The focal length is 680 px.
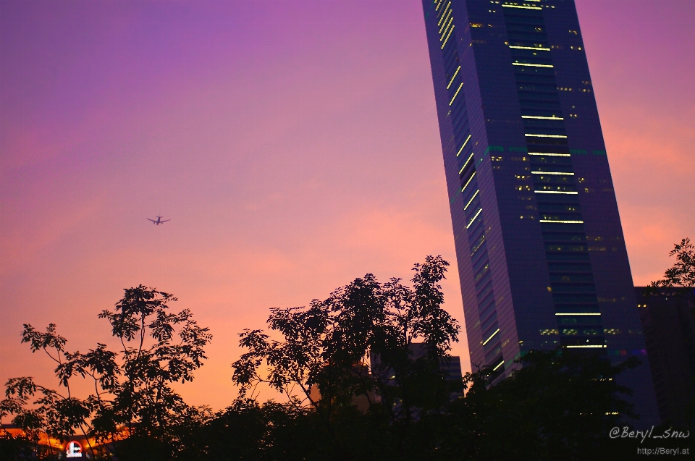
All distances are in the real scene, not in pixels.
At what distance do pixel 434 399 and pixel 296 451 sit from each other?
22.1ft

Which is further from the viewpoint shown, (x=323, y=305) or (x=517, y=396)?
(x=517, y=396)

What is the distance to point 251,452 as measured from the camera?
2914 cm

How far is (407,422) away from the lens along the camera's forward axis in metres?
27.9

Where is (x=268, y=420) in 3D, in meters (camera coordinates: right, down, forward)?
(-3.75, 9.10, 32.72)

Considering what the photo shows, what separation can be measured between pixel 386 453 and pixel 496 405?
10.1 m

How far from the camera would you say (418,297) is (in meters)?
29.4

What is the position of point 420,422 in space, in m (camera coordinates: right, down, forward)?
(3.44, 8.99, 32.06)

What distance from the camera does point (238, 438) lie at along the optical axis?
3047 cm

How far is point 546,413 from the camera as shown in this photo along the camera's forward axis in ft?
175

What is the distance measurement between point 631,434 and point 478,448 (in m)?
19.6

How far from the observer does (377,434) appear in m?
28.4

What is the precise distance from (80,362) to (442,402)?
51.2 feet

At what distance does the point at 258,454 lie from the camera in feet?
96.9

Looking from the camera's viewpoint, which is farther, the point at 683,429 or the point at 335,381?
the point at 683,429

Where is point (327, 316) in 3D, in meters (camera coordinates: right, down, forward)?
(-0.85, 3.68, 29.27)

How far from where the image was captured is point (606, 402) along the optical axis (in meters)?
58.0

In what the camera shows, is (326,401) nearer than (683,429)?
Yes

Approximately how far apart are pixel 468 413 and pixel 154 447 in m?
16.8

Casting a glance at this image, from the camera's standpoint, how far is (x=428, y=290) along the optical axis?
96.9 feet

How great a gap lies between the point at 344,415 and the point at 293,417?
289 cm
